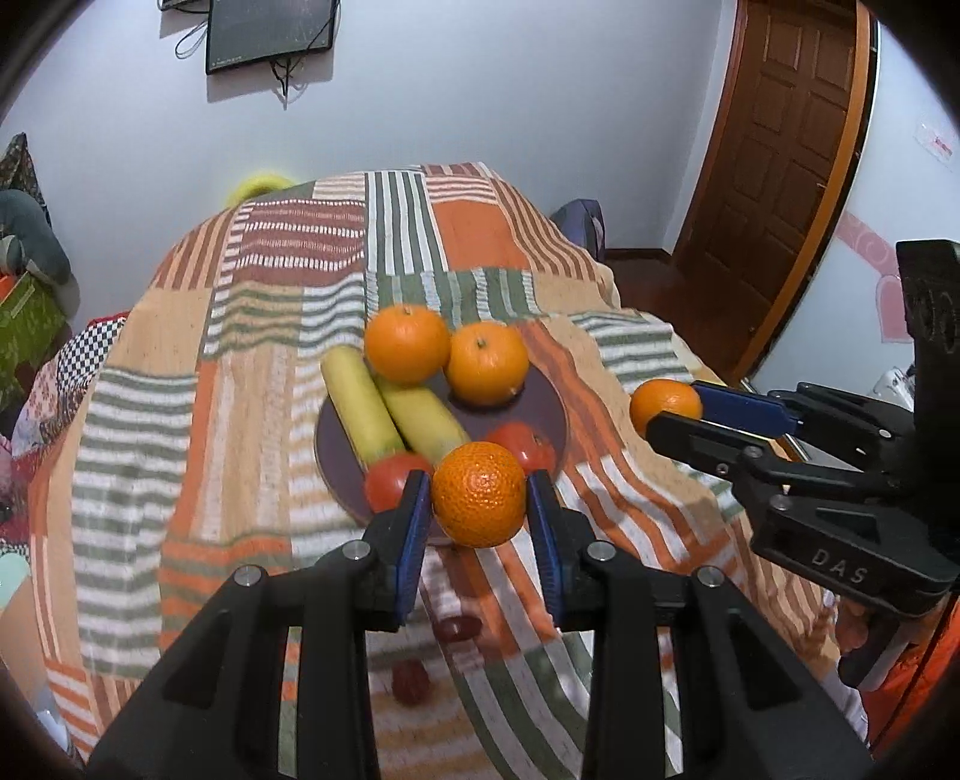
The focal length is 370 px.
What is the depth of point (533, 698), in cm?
14.9
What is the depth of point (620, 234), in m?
1.82
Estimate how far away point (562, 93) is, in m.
1.11
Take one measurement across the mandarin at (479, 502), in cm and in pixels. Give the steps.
Physical size ≈ 3.6 cm
Edges: (479, 441), (479, 548)
Size in the image = 548 - 441 = 107 px
